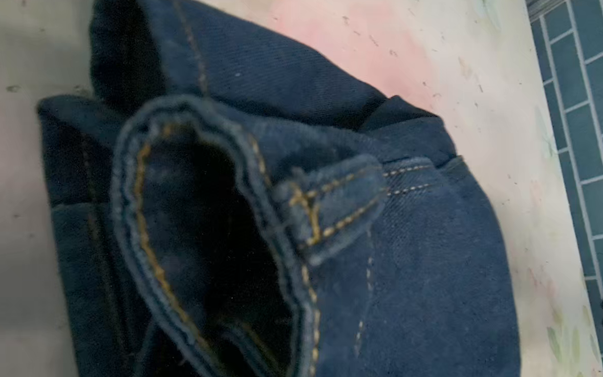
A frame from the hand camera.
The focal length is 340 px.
Q: Work out how far the spot at pixel (4, 63) is from the camera's viewpoint. In metres, please. Leave out the unit.
A: 0.125
Q: Say which is nearer to the lens: the spot at pixel (411, 4) or the spot at pixel (13, 247).
A: spot at pixel (13, 247)
Q: I want to know how far the spot at pixel (331, 84) is from the camera. In metres, please. Leave out the unit.
A: 0.195
Q: What's the depth to the spot at pixel (555, 238)? In metres, please. Leave out the unit.
A: 0.469
Q: Distance of the spot at pixel (402, 375) from the lens? In metres, please. Leave out the unit.
A: 0.133
Q: I'd like the distance from the camera to the spot at pixel (397, 128). In metres, please. Leave out the unit.
A: 0.179
